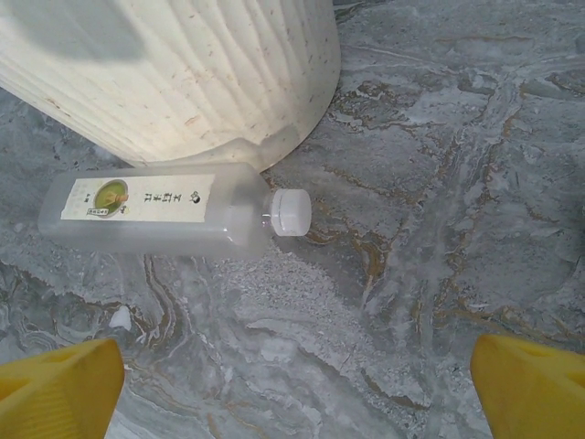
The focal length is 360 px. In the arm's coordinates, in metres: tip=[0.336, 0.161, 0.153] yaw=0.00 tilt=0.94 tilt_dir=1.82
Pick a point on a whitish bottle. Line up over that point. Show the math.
Whitish bottle: pixel (164, 212)
Going straight down, the gripper lands at: (372, 375)
Offset right in the image ≈ -0.112 m
Offset up in the image ≈ 0.096 m
Image right, in the arm's axes = (cos(yaw), sin(yaw)) = (cos(0.00), sin(0.00)) = (1.000, 0.000)
Image up, in the arm's axes = (-sin(yaw), cos(yaw)) = (0.000, 1.000)
Move = offset right × image right + offset up × image up = -0.112 × (1.000, 0.000) + 0.096 × (0.000, 1.000) = (-0.112, 0.096) m
Goal = tip + move = (0.336, 0.161) + (-0.112, 0.096) = (0.224, 0.257) m
Distance to move = √((-0.112)² + 0.096²) = 0.148 m
Already lined up (within 0.02 m)? 0.148 ≥ 0.02, so no
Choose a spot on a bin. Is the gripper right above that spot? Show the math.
Bin: pixel (183, 73)
Going straight down, the gripper lands at: (372, 375)
Offset right in the image ≈ -0.063 m
Offset up in the image ≈ 0.139 m
Image right, in the arm's axes = (cos(yaw), sin(yaw)) = (cos(0.00), sin(0.00)) = (1.000, 0.000)
Image up, in the arm's axes = (-sin(yaw), cos(yaw)) = (0.000, 1.000)
Move = offset right × image right + offset up × image up = -0.063 × (1.000, 0.000) + 0.139 × (0.000, 1.000) = (-0.063, 0.139) m
Goal = tip + move = (0.336, 0.161) + (-0.063, 0.139) = (0.273, 0.300) m
Distance to move = √((-0.063)² + 0.139²) = 0.153 m
Lined up (within 0.02 m)? 0.153 ≥ 0.02, so no
